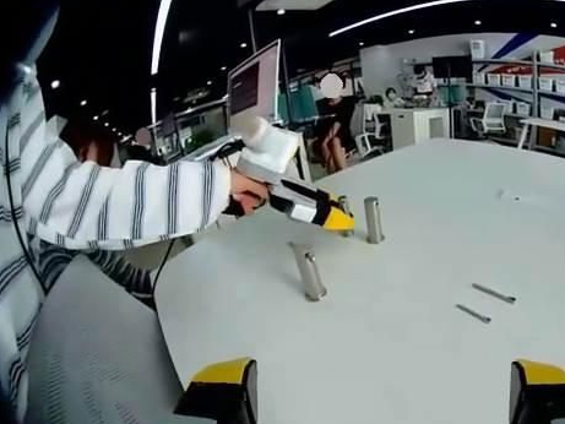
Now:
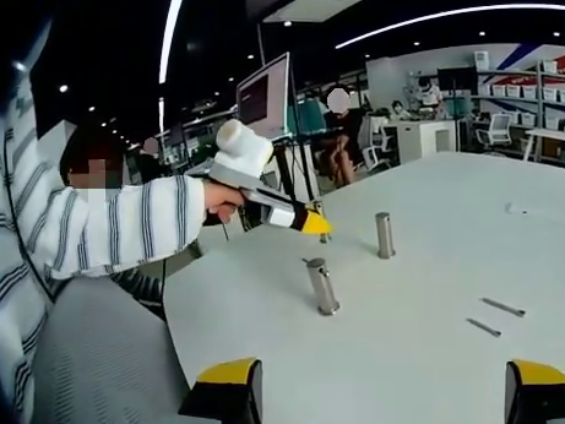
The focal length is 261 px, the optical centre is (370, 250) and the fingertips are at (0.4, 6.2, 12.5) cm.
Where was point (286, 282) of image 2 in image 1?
[274, 268]
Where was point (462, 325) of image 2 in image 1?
[452, 311]
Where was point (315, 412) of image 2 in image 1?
[304, 402]
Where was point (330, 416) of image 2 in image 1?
[318, 406]
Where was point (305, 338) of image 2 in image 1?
[294, 326]
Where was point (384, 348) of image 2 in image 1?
[372, 335]
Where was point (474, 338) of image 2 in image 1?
[463, 325]
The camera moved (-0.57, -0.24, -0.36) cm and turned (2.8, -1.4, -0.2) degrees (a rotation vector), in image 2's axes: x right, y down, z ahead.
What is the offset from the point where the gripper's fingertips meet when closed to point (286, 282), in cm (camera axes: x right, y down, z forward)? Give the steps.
Same point in image 1: (274, 268)
Lens distortion: small
With the camera's turn undone = (274, 268) rotated by (-2.8, 1.4, 0.2) degrees = (281, 280)
Shift in x = 281 - 286 = -5 px, too small to triangulate
Estimated depth ~ 35.2 cm
Right of the camera ~ -12.0 cm
Down from the camera ~ 4.6 cm
From the fingertips = (right, down, depth) - fingertips = (-12.0, 4.6, 35.2) - (0.4, 6.2, 12.5) = (-12.4, -1.6, 22.7) cm
Between the fingers? no
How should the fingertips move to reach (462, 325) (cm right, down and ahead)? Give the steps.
Same point in image 1: (452, 311)
Lens distortion: small
With the camera's turn undone = (452, 311) rotated by (-2.8, 1.4, 0.2) degrees = (460, 325)
Shift in x = 460 - 462 = -2 px, too small to triangulate
Estimated depth ~ 24.7 cm
Right of the camera ~ 9.4 cm
Down from the camera ~ 7.7 cm
From the fingertips = (right, down, depth) - fingertips = (9.4, 7.7, 24.7) - (0.4, 6.2, 12.5) = (9.0, 1.5, 12.2) cm
Between the fingers? no
